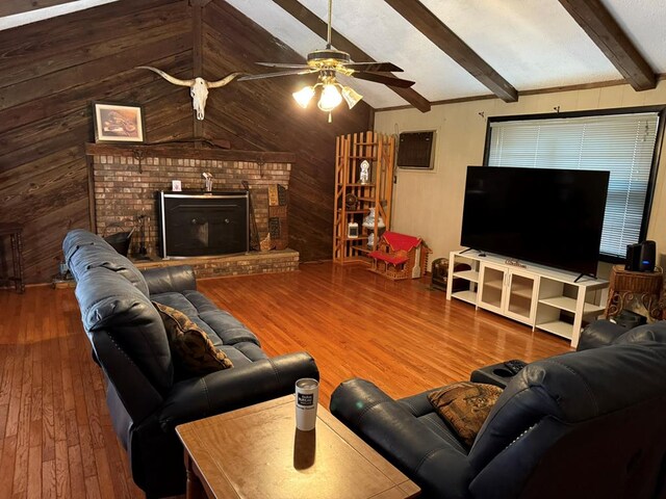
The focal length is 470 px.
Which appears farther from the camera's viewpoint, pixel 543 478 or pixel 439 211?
pixel 439 211

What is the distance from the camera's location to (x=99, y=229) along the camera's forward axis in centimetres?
541

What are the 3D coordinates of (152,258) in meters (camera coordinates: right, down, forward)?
(-2.18, 0.11, 5.61)

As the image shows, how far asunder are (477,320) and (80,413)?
3.47 metres

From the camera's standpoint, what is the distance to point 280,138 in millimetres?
6406

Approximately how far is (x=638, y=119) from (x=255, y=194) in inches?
171

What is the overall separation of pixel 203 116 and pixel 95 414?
4034 mm

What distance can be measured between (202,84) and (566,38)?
3954 millimetres

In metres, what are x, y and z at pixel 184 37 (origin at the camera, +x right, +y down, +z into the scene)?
(-1.78, -2.54, 5.57)

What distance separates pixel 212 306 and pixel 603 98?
3857 millimetres

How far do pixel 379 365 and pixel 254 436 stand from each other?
2.06m

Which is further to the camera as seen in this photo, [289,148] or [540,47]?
[289,148]

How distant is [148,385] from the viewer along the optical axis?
1.84 metres

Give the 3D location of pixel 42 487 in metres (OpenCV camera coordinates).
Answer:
(-1.33, 1.09, 2.12)

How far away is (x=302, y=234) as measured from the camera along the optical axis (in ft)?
22.5

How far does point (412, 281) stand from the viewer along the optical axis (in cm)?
600

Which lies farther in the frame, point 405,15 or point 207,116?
point 207,116

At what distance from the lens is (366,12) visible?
15.1 feet

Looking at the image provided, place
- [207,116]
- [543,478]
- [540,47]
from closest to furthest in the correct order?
[543,478], [540,47], [207,116]

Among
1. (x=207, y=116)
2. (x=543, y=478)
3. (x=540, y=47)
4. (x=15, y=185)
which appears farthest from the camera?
(x=207, y=116)

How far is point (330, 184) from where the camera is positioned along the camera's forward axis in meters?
6.96

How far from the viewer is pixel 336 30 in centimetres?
525

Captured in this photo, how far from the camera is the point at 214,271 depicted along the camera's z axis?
586 cm
